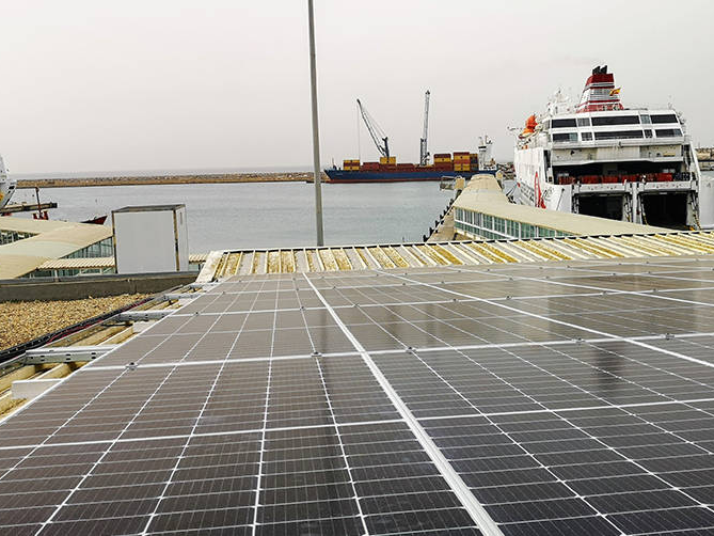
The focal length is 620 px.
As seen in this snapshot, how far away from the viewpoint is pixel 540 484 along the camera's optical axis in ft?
11.1

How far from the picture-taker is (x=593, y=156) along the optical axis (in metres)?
50.6

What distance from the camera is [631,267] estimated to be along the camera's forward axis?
14.2m

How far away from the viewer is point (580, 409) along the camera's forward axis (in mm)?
4573

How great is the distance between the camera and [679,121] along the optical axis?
166ft

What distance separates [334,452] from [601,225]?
26106 millimetres

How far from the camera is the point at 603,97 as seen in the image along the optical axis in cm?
5886

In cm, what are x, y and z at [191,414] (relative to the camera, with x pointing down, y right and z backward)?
(116, -131, -493)

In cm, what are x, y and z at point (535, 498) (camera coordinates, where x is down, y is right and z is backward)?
(121, 94, -322)

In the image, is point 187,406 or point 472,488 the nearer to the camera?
point 472,488

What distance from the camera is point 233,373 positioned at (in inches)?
243

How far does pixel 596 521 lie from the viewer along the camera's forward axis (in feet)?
9.66

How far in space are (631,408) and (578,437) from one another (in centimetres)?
75

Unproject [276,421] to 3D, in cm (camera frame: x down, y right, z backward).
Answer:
(115, -60, -465)

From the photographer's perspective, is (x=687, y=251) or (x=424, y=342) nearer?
(x=424, y=342)

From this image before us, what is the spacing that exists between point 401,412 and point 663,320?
4640 millimetres

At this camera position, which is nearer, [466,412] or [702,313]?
[466,412]

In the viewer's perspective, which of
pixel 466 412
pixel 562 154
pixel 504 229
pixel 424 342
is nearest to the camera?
pixel 466 412

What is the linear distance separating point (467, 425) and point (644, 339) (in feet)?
10.9

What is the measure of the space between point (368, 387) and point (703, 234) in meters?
19.7

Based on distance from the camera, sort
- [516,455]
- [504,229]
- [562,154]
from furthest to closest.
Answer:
1. [562,154]
2. [504,229]
3. [516,455]

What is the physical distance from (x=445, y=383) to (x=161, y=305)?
8.62 m

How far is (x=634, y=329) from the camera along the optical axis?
7.19 m
